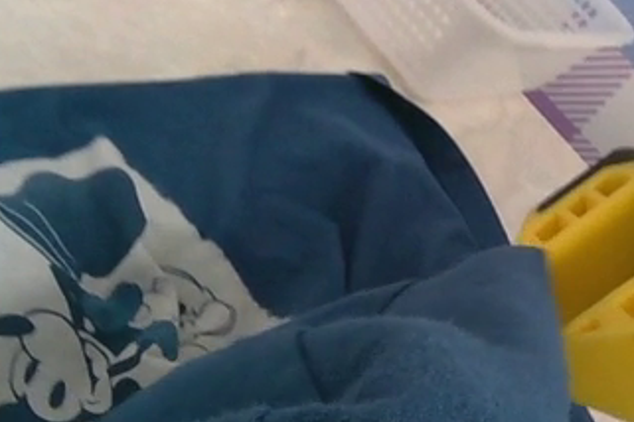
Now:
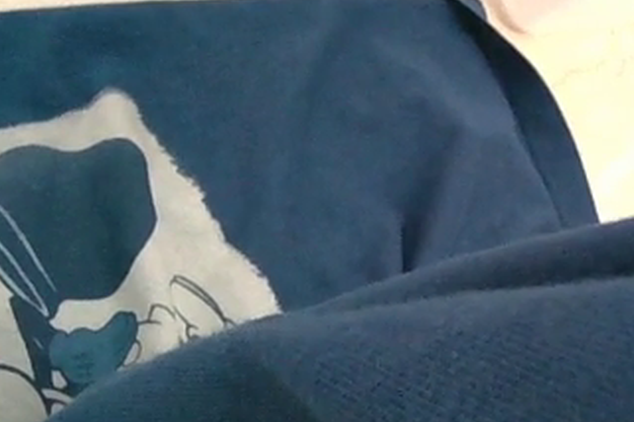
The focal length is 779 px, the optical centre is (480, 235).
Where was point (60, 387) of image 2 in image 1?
[90, 331]
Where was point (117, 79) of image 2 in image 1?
[104, 132]
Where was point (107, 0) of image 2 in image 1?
[90, 83]
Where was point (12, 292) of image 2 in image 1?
[51, 261]
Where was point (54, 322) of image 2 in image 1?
[81, 285]
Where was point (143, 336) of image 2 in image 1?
[149, 301]
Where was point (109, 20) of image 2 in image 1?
[94, 93]
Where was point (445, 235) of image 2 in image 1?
[375, 235]
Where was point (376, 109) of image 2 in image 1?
[309, 152]
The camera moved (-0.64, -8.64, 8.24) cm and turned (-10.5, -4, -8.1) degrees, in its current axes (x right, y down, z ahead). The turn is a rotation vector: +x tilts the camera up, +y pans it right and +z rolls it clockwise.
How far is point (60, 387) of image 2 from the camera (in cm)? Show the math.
In image 1: (90, 331)
Lens distortion: small
Without the rotation = (90, 331) rotated by (10.5, 4, 8.1) degrees = (156, 137)
Shift in y = 137 − 387 = -250 px
Pixels from centre = 137 − 235 = -98 px
Depth = (focal length × move down − pixels from centre × move ahead) ÷ shift = (779 × (-8.64) − (-98) × 8.24) ÷ (-250) = (-6730.56 − (-807.52)) ÷ (-250) = -5923.04 ÷ (-250) = 23.7 cm
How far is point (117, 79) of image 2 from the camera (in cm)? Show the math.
In image 1: (104, 132)
Lens distortion: small
Without the rotation = (104, 132) rotated by (10.5, 4, 8.1) degrees = (181, -63)
Shift in y = -63 − 79 = -142 px
Pixels from centre = -63 − 235 = -298 px
Depth = (focal length × move down − pixels from centre × move ahead) ÷ shift = (779 × (-8.64) − (-298) × 8.24) ÷ (-142) = (-6730.56 − (-2455.52)) ÷ (-142) = -4275.04 ÷ (-142) = 30.1 cm
